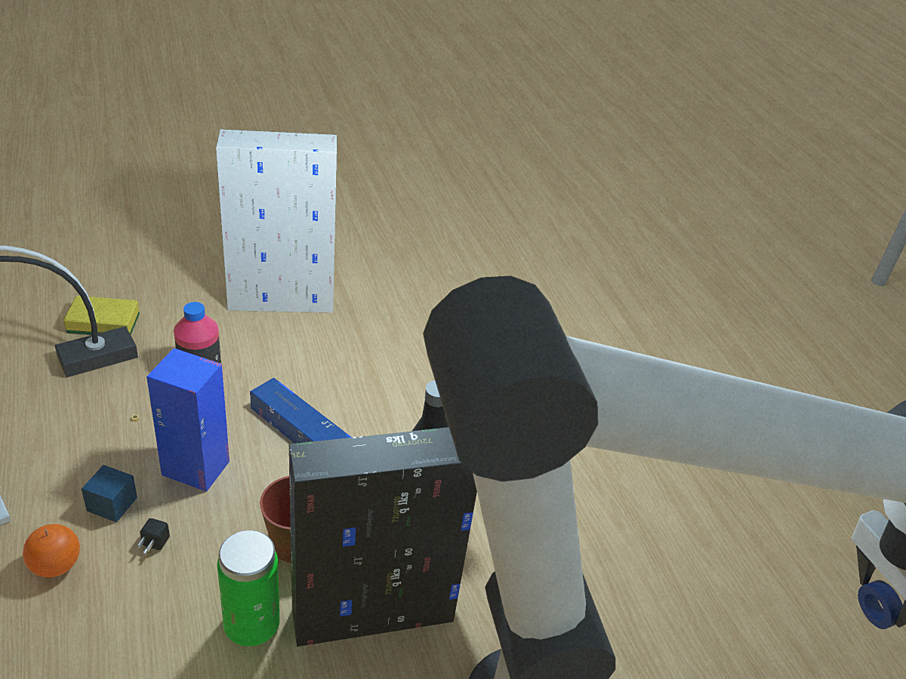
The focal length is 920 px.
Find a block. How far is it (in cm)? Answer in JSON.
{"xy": [109, 493], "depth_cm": 118.3}
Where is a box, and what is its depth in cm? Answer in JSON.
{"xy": [377, 533], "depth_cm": 98.9}
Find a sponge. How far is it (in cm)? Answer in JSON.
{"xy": [104, 314], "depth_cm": 147.7}
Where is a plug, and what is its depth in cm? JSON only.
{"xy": [154, 535], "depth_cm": 116.0}
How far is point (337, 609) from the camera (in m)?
1.063
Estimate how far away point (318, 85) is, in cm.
225.7
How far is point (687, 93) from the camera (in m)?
2.448
